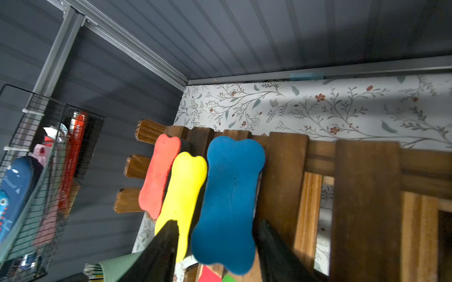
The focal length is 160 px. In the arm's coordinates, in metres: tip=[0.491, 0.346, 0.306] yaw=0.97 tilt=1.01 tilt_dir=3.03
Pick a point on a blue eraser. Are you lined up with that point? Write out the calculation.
Blue eraser: at (229, 195)
Spot straight below the gripper: (219, 228)
Offset right in the image ≈ 0.008 m
Offset up in the image ≈ 0.017 m
Image right, in the arm's axes = (cos(yaw), sin(yaw)) = (cos(0.97), sin(0.97)) = (0.565, 0.825)
Image up, in the arm's axes = (-sin(yaw), cos(yaw)) = (-0.825, 0.565)
Move = offset right × image right + offset up × image up = 0.008 × (0.565, 0.825) + 0.017 × (-0.825, 0.565) = (-0.010, 0.016) m
New position = tip + move = (0.491, 0.346) + (-0.010, 0.016) = (0.481, 0.362) m
Distance to move = √((-0.010)² + 0.016²) = 0.019 m
Lined up (within 0.02 m)? 0.019 < 0.02, so yes
